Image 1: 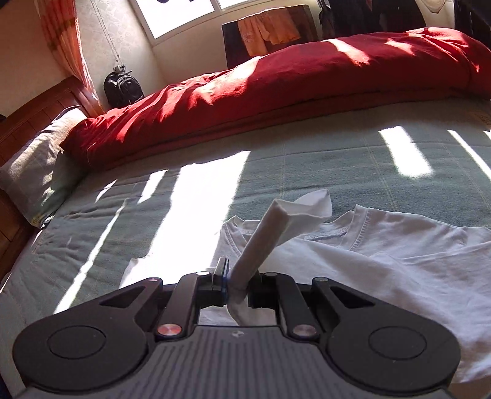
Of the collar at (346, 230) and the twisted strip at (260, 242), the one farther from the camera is the collar.
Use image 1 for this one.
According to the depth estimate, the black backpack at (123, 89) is 137 centimeters from the camera.
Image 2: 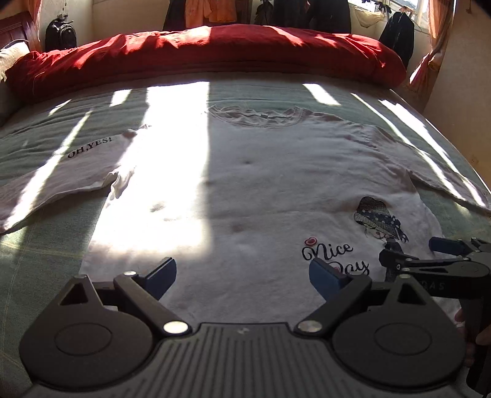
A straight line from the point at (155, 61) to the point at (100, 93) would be 21 centimeters long.
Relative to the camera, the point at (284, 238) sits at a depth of 23 centimeters.
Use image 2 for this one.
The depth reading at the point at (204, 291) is 19 centimeters.
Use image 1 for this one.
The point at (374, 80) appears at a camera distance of 41 centimeters.
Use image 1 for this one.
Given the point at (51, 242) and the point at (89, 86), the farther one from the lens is the point at (89, 86).
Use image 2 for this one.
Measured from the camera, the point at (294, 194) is 28 centimeters away.
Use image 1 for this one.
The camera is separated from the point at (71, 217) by 63 centimeters.
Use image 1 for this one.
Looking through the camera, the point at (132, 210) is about 48 centimeters away.
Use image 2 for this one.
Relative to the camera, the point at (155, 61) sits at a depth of 60 centimeters.
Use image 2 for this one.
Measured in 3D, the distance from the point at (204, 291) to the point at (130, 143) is 28 centimeters.
